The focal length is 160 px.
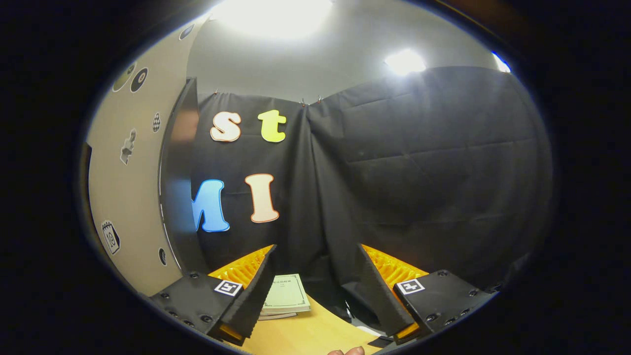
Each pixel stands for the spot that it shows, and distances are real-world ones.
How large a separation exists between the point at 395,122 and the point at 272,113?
0.835 meters

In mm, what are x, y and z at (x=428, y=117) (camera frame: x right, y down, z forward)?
(544, -353, 568)

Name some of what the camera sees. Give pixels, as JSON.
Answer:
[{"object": "cabinet door", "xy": [128, 197]}]

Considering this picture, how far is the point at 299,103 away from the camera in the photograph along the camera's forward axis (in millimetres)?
1199

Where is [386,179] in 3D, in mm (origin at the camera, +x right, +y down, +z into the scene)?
(346, -13, 725)

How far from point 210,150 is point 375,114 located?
37.44 inches

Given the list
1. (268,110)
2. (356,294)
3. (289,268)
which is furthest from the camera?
(268,110)

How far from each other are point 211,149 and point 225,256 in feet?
2.198

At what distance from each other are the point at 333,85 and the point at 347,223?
1.287m

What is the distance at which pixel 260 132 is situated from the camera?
0.946 metres

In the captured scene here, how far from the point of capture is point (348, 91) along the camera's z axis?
91.4cm

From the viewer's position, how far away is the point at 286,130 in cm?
107.4

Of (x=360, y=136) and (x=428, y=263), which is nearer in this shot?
(x=428, y=263)

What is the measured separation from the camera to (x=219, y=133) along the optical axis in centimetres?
76.1

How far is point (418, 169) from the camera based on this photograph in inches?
24.41

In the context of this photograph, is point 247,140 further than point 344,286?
Yes

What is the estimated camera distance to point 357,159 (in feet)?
2.740

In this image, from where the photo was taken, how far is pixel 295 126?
1108 mm
